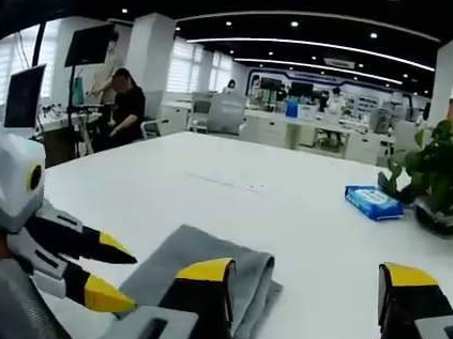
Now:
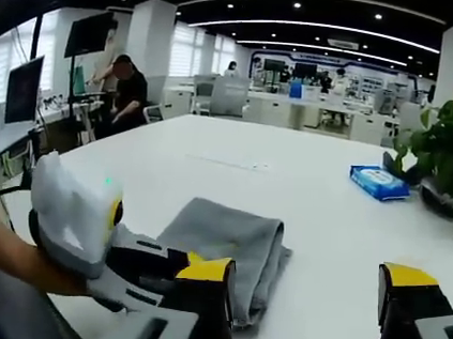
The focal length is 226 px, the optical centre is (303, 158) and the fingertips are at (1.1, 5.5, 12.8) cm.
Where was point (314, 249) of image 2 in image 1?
[307, 274]
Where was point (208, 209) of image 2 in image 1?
[195, 238]
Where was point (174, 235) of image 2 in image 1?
[158, 264]
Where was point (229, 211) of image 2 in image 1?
[217, 241]
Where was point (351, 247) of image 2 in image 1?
[345, 267]
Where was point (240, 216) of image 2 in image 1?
[228, 248]
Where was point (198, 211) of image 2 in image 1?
[185, 240]
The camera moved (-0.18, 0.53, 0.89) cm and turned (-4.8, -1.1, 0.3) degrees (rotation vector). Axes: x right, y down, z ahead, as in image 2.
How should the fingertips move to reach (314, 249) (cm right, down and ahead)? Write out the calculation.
Same point in image 1: (307, 274)
Lens distortion: too large to triangulate
Depth by eye ≈ 34.6 cm
Right of the camera ≈ 1.8 cm
Down from the camera ≈ 14.8 cm
From the fingertips = (right, down, depth) - fingertips = (1.8, 14.8, 34.6) - (1.1, 5.5, 12.8) = (0.7, 9.3, 21.8) cm
Is that point where the fingertips would close? no
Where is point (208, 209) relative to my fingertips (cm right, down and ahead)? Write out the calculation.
Same point in image 1: (195, 238)
Lens distortion: too large to triangulate
Depth by eye ≈ 32.7 cm
Right of the camera ≈ -14.9 cm
Down from the camera ≈ 7.9 cm
From the fingertips = (right, down, depth) - fingertips = (-14.9, 7.9, 32.7) - (1.1, 5.5, 12.8) = (-16.0, 2.4, 19.9) cm
Is that point where the fingertips would close? no
